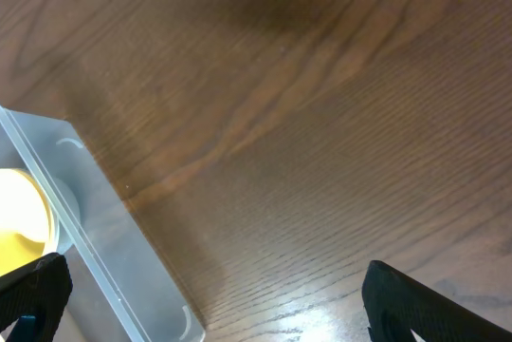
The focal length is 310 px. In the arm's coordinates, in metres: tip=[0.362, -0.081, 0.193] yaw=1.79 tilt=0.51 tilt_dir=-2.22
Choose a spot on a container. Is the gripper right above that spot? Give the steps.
Container: at (116, 256)
Spot straight below the gripper: (288, 198)
Gap right in the image ≈ -0.193 m
Gap up in the image ≈ -0.079 m
Image right, in the arm's axes = (cos(yaw), sin(yaw)) = (cos(1.79), sin(1.79)) = (-0.217, 0.976)
Image up, in the arm's axes = (-sin(yaw), cos(yaw)) = (-0.976, -0.217)
Move = gap right × image right + gap up × image up = -0.193 × (-0.217, 0.976) + (-0.079) × (-0.976, -0.217) = (0.119, -0.171) m
Goal = tip + move = (0.362, -0.081) + (0.119, -0.171) = (0.481, -0.252) m
Distance to move = √(0.119² + (-0.171)²) = 0.208 m
Lined up (within 0.02 m)? 0.208 ≥ 0.02, so no
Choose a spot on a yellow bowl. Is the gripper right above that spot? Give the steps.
Yellow bowl: at (7, 217)
Spot straight below the gripper: (288, 198)
Gap right in the image ≈ -0.298 m
Gap up in the image ≈ -0.030 m
Image right, in the arm's axes = (cos(yaw), sin(yaw)) = (cos(1.79), sin(1.79)) = (-0.217, 0.976)
Image up, in the arm's axes = (-sin(yaw), cos(yaw)) = (-0.976, -0.217)
Move = gap right × image right + gap up × image up = -0.298 × (-0.217, 0.976) + (-0.030) × (-0.976, -0.217) = (0.094, -0.284) m
Goal = tip + move = (0.362, -0.081) + (0.094, -0.284) = (0.456, -0.365) m
Distance to move = √(0.094² + (-0.284)²) = 0.299 m
Lined up (within 0.02 m)? 0.299 ≥ 0.02, so no
